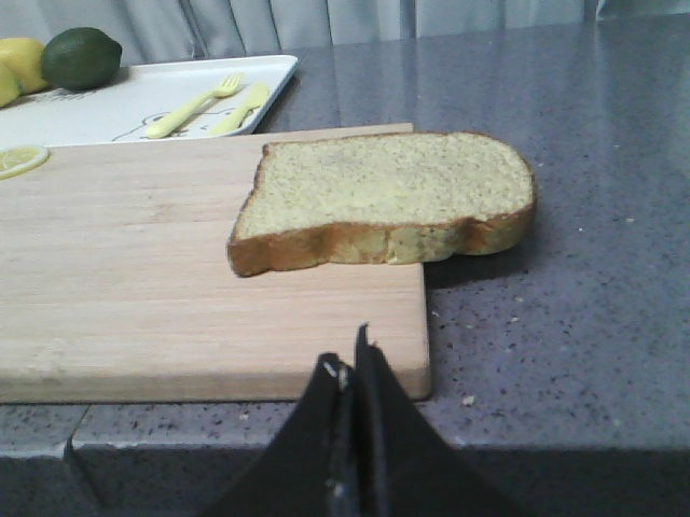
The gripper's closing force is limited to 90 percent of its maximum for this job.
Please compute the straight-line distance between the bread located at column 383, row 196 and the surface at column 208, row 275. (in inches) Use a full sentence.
The bread located at column 383, row 196 and the surface at column 208, row 275 are 3.5 inches apart.
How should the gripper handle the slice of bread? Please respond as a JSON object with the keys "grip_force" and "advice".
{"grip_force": "low", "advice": "Hold the slice gently by its crust edges and avoid squeezing, as it may compress or tear."}
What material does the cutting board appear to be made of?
The cutting board appears to be made of light-coloured wood.
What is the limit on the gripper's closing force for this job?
The closing force is limited to 90 percent of the gripper's maximum.
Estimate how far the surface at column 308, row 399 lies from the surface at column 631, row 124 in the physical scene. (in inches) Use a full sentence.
Measured point to point, the surface at column 631, row 124 and the surface at column 308, row 399 are 15.0 inches apart.
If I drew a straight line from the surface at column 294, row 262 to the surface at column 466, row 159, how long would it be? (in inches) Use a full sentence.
distance from the surface at column 294, row 262 to the surface at column 466, row 159 is roughly 4.3 inches
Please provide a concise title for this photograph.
Kitchen Counter Food Scene
